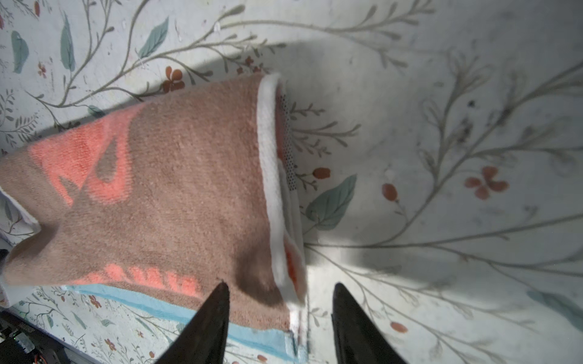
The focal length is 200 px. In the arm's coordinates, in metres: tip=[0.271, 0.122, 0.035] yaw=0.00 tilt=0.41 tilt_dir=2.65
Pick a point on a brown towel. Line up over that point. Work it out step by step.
Brown towel: pixel (155, 195)
Where the gripper would land: (279, 294)
Offset right in the picture ≈ -0.064 m
Offset up in the picture ≈ 0.039 m
Picture right, in the arm's axes = (cos(yaw), sin(yaw)) = (cos(0.00), sin(0.00)) = (1.000, 0.000)
Picture up, in the arm's axes = (-sin(yaw), cos(yaw)) = (0.000, 1.000)
Move = offset right · picture right + offset up · picture up = -0.064 · (1.000, 0.000) + 0.039 · (0.000, 1.000) = (-0.064, 0.039) m
New position = tip + move = (0.271, 0.122) + (-0.064, 0.039) = (0.207, 0.161) m
Distance to move = √((-0.064)² + 0.039²) = 0.075 m
Lined up to begin with (within 0.02 m)? 0.075 ≥ 0.02, so no
